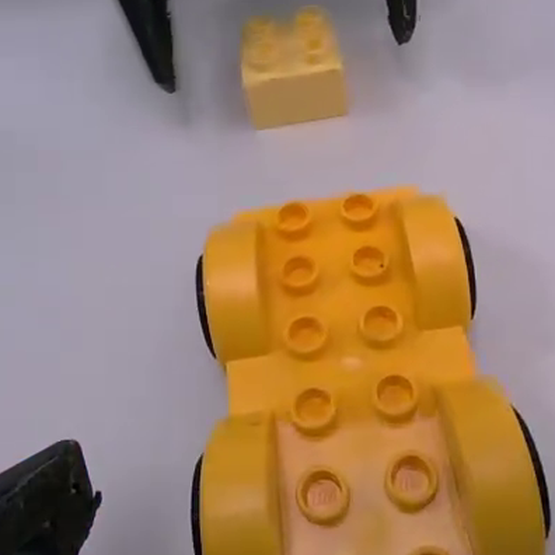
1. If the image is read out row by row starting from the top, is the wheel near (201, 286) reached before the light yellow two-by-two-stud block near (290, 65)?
No
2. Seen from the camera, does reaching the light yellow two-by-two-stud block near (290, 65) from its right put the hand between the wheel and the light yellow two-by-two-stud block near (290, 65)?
No
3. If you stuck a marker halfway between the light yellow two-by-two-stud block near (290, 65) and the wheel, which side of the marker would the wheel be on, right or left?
Left
